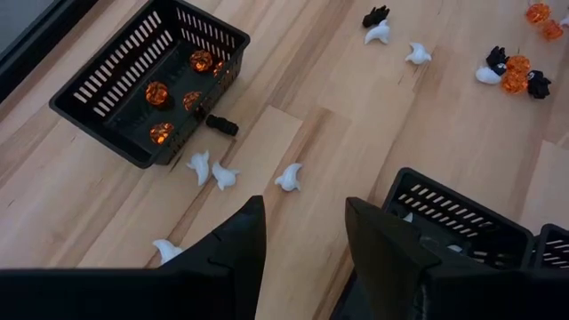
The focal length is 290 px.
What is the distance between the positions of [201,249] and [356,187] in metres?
0.23

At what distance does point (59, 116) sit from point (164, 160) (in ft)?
0.46

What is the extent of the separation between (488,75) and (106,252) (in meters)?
0.43

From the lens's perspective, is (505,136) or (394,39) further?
(394,39)

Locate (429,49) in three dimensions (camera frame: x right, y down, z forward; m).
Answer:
(0.166, -0.132, 0.332)

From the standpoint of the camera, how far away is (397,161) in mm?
290

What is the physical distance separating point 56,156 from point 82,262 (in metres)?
0.11

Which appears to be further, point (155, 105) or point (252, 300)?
point (155, 105)

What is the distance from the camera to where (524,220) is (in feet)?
0.90

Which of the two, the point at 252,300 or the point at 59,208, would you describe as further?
the point at 59,208

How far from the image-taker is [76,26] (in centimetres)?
33.6

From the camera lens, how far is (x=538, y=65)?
32.6 cm

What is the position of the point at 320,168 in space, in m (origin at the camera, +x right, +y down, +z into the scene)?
(0.034, 0.006, 0.287)

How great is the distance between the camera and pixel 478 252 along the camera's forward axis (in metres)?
0.25

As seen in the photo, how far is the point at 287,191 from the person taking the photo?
11.02 inches

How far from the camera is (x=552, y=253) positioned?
0.23 metres

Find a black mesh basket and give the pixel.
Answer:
[98, 93]

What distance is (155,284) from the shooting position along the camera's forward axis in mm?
34
